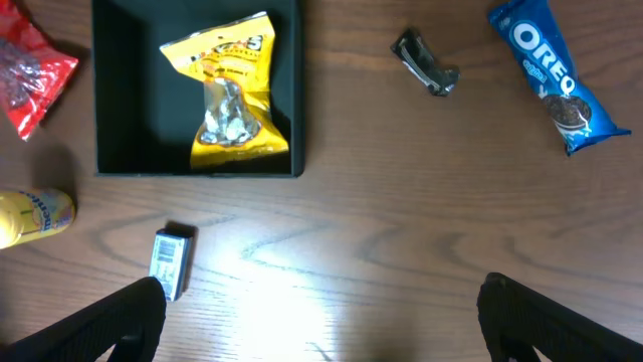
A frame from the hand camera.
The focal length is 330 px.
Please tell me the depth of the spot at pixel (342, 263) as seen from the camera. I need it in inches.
~15.4 inches
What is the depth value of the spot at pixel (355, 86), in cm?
~37.9 centimetres
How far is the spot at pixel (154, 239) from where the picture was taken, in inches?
~15.6 inches
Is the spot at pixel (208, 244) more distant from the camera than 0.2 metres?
yes
